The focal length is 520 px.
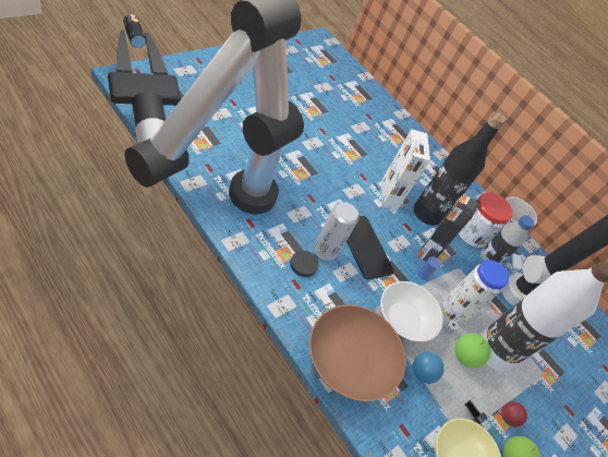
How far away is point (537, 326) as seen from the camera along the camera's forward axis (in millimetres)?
889

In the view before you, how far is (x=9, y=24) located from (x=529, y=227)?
2367 millimetres

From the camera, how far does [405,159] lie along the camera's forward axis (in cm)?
110.4

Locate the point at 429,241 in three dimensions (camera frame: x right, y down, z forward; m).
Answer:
(0.266, 0.028, 1.092)

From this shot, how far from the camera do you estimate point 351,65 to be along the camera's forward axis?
4.944 ft

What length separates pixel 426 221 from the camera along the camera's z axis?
3.932 ft

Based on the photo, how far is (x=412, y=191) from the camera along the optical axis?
125.8 cm

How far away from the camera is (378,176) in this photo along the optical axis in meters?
1.26

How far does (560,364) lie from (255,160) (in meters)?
0.75

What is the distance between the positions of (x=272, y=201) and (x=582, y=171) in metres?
0.78

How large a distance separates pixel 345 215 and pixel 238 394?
907 millimetres

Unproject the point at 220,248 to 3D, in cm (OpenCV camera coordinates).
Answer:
(-16.2, 3.8, 100.6)

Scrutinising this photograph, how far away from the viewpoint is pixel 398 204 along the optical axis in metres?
1.18

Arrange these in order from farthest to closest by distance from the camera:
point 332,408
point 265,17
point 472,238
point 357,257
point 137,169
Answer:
1. point 472,238
2. point 357,257
3. point 137,169
4. point 332,408
5. point 265,17

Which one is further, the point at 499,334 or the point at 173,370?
the point at 173,370

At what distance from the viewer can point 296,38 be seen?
4.962 ft

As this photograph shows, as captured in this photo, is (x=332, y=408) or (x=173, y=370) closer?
(x=332, y=408)
